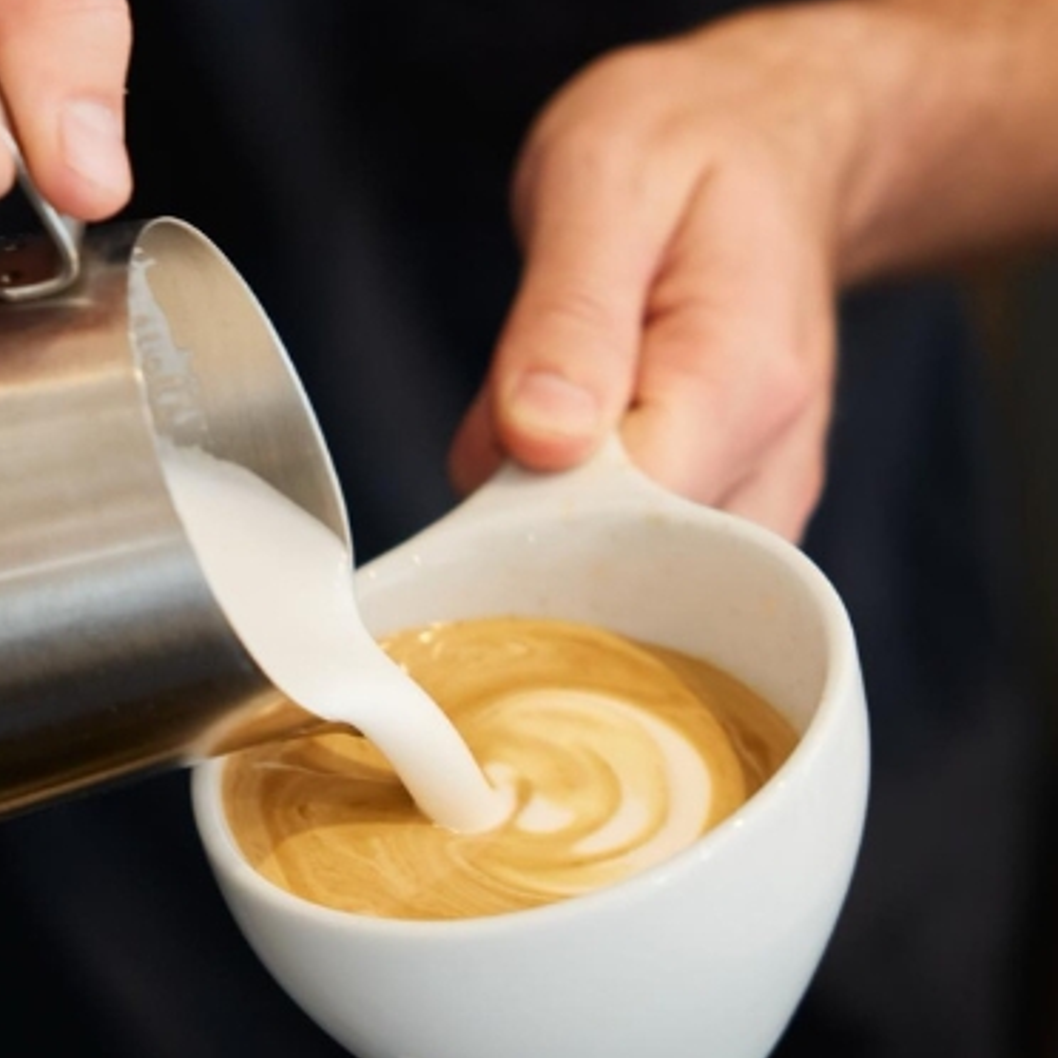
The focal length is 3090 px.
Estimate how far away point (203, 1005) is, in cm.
61.2
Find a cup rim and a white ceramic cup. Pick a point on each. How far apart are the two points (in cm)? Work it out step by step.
Cup rim: pixel (629, 885), depth ≈ 40.6 cm
White ceramic cup: pixel (632, 942), depth ≈ 40.9 cm
Difference in the image plane ≈ 0.8 cm
Depth difference = 40.9 − 40.6 = 0.3 cm
Distance = √(difference in the image plane² + depth difference²) = √(0.8² + 0.3²) = 0.9 cm
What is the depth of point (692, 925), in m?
0.412
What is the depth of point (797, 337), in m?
0.534
